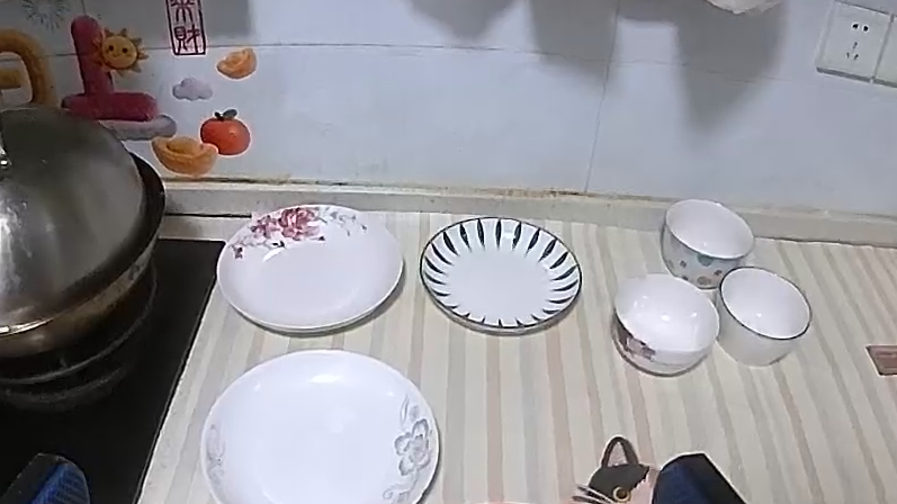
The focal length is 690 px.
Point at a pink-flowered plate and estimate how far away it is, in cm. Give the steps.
Position in the image: (307, 269)
Edges: (220, 270), (403, 270)
Size in the image = 403 - 220 = 183 px
True size ~ 21.1 cm
Depth = focal length * true size / size in the image = 690 * 21.1 / 183 = 79.6 cm
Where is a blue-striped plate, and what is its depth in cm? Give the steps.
Position in the image: (499, 275)
Edges: (420, 276), (581, 276)
Size in the image = 581 - 420 = 161 px
True size ~ 18.4 cm
Depth = focal length * true size / size in the image = 690 * 18.4 / 161 = 78.9 cm
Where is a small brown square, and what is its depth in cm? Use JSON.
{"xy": [893, 360], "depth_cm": 65.0}
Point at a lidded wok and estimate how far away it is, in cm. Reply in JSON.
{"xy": [20, 235], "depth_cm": 53.5}
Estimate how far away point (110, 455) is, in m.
0.59
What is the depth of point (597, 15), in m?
0.68
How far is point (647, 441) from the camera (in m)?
0.60
